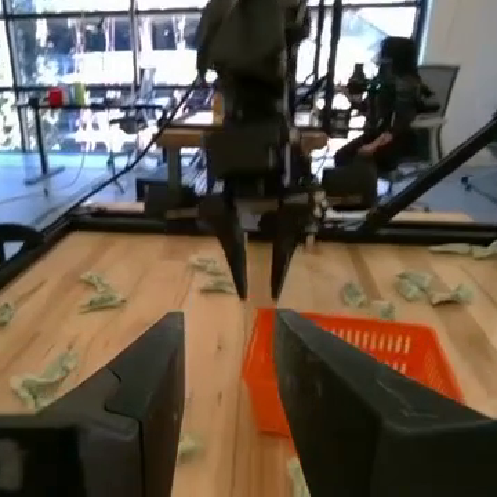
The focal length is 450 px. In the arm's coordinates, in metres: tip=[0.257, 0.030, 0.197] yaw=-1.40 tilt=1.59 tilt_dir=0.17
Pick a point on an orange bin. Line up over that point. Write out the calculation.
Orange bin: at (402, 344)
Spot straight below the gripper: below the picture
Offset right in the picture ≈ 0.175 m
Offset up in the picture ≈ 0.247 m
Picture right, in the arm's axes = (cos(yaw), sin(yaw)) = (cos(-1.40), sin(-1.40)) = (0.170, -0.985)
Picture up, in the arm's axes = (-sin(yaw), cos(yaw)) = (0.985, 0.170)
Move = offset right · picture right + offset up · picture up = 0.175 · (0.170, -0.985) + 0.247 · (0.985, 0.170) = (0.273, -0.130) m
Goal = tip + move = (0.257, 0.030) + (0.273, -0.130) = (0.530, -0.100) m
Length of the move = √(0.273² + (-0.130)²) = 0.302 m
Already lined up (within 0.02 m)? 0.302 ≥ 0.02, so no
